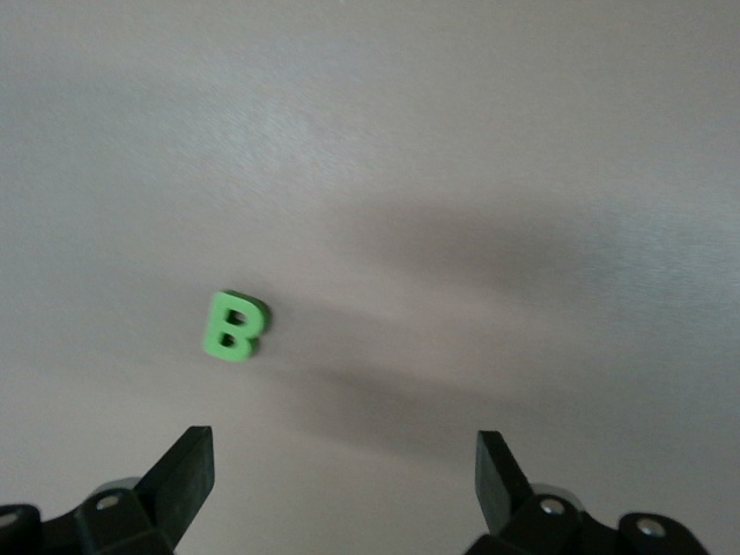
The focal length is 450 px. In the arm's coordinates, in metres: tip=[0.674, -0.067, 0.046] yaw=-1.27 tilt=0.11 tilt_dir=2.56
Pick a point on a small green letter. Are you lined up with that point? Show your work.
Small green letter: pixel (239, 317)
Going straight down, the gripper lands at: (361, 395)
Error right in the picture ~ -0.056 m
Error up in the picture ~ 0.038 m
Picture right, in the arm's axes = (cos(yaw), sin(yaw)) = (cos(-1.27), sin(-1.27)) = (0.296, -0.955)
Picture up, in the arm's axes = (-sin(yaw), cos(yaw)) = (0.955, 0.296)
Move = error right * picture right + error up * picture up = -0.056 * (0.296, -0.955) + 0.038 * (0.955, 0.296) = (0.020, 0.065) m
Target = tip + move = (0.674, -0.067) + (0.020, 0.065) = (0.694, -0.002) m
Distance to move = sqrt(0.020**2 + 0.065**2) = 0.068 m
Lined up (within 0.02 m)? 0.068 >= 0.02, so no
